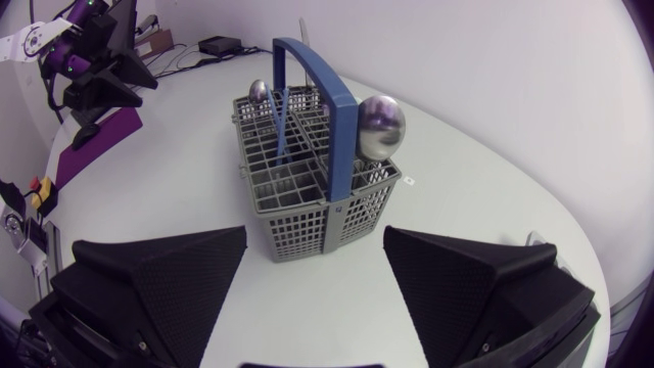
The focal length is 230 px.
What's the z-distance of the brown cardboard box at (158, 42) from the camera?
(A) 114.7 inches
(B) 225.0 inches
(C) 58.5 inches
(C)
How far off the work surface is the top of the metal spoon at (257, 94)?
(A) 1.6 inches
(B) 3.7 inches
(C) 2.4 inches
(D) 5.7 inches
(D)
